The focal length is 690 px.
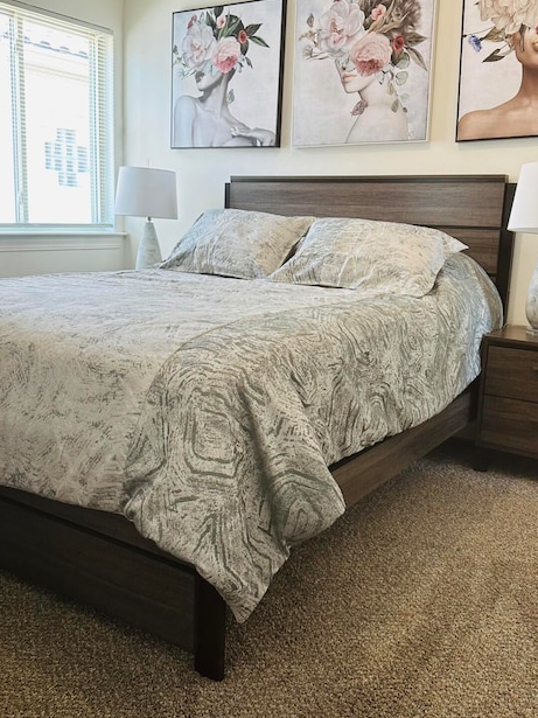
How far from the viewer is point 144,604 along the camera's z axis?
1569mm

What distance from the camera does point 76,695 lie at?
1458mm

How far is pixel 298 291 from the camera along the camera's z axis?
8.56 ft

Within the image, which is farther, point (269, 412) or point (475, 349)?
point (475, 349)

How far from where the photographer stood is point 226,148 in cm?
391

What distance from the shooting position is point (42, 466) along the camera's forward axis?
1.62 meters

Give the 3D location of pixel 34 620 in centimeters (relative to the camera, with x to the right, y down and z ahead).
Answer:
(-58, 64, 171)

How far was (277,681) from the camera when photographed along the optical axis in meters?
1.53

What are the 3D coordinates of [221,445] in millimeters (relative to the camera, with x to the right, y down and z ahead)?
(-99, 178, 1428)

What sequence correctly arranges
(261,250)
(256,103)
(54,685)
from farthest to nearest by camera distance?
(256,103) → (261,250) → (54,685)

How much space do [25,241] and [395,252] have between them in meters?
2.07

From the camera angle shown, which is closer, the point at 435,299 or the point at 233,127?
the point at 435,299

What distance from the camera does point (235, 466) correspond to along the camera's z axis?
56.7 inches

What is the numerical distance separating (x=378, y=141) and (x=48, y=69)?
191cm

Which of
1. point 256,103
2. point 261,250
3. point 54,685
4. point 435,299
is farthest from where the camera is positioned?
point 256,103

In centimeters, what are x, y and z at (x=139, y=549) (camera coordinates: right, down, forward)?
(-29, 43, 156)

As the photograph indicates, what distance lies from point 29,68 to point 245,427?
3084 mm

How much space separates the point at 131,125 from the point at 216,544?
3502 millimetres

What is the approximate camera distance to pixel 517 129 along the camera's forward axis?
300cm

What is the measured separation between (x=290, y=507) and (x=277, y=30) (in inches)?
115

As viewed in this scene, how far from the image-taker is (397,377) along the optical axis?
84.7 inches

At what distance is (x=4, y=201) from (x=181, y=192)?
1.03 m

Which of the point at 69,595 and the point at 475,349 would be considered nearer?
the point at 69,595
